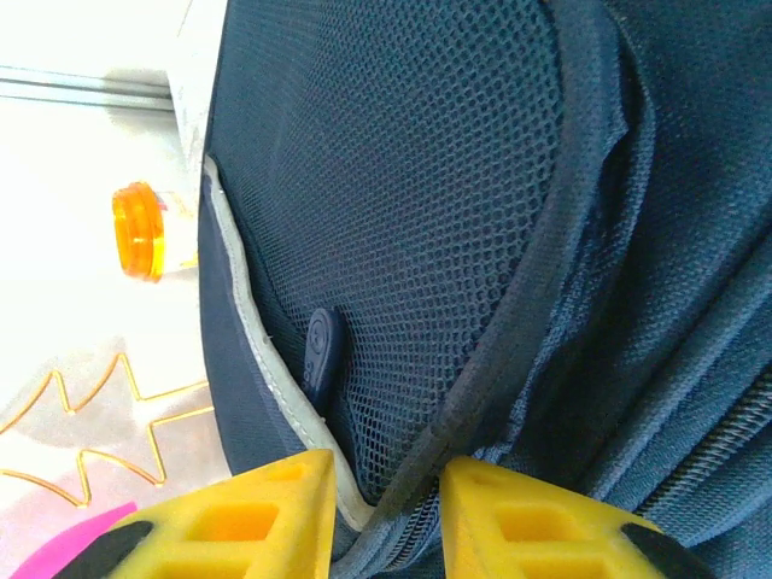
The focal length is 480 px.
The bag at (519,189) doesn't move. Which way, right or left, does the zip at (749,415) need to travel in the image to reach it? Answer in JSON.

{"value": "left"}

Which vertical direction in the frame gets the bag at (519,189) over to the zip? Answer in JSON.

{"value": "down"}

